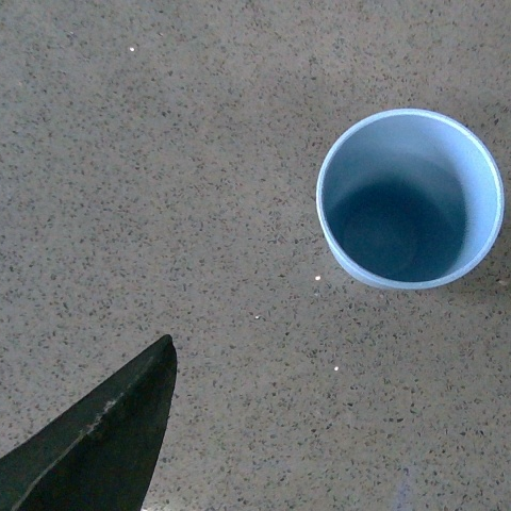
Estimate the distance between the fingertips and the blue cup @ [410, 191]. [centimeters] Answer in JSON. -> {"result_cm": 17.2}
